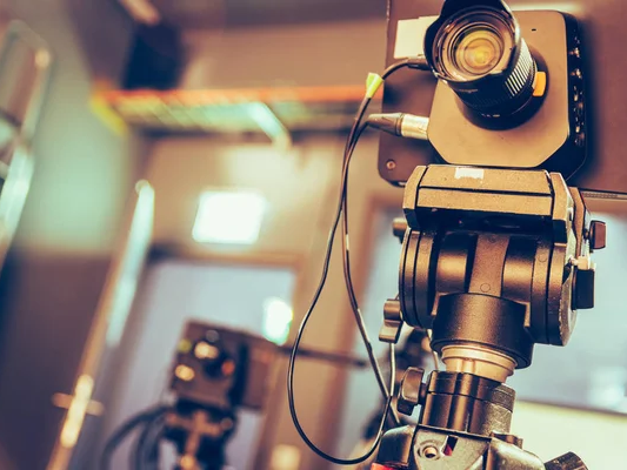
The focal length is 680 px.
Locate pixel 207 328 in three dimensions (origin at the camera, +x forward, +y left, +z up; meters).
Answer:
(2.03, 0.32, -0.28)

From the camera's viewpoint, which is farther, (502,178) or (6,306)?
(6,306)

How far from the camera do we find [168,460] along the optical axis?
126 inches

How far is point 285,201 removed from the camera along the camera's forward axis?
332 cm

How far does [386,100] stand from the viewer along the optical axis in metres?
0.80

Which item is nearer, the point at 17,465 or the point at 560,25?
the point at 560,25

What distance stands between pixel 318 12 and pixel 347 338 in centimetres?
169

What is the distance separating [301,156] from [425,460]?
2864mm

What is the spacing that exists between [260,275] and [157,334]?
616mm

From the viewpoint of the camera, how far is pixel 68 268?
3.29 m

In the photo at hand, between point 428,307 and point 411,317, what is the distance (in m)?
0.03

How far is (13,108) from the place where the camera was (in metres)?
2.96

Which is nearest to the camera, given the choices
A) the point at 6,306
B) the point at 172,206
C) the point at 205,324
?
the point at 205,324

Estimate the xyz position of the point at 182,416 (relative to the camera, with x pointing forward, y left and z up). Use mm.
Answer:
(1995, 383, -533)

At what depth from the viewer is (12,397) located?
3.02m

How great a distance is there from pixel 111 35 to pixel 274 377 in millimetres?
2060

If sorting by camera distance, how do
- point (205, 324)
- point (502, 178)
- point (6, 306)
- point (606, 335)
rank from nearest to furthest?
1. point (502, 178)
2. point (205, 324)
3. point (606, 335)
4. point (6, 306)

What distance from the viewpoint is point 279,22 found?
3.63 m

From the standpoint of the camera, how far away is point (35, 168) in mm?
3123

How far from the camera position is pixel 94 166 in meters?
3.47

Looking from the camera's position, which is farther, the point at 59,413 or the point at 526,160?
the point at 59,413

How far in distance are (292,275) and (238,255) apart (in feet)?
0.95

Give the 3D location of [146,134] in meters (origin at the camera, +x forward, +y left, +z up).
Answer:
(3.83, 0.94, 0.57)
